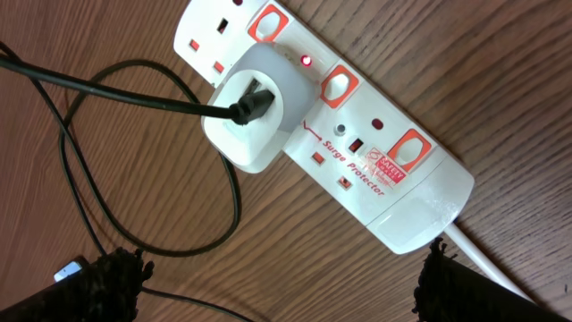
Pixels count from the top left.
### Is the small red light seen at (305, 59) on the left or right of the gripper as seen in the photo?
Right.

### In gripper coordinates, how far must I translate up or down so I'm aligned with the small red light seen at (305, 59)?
Up: 54 mm.

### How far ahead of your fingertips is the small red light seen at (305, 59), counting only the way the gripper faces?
Approx. 102 mm.

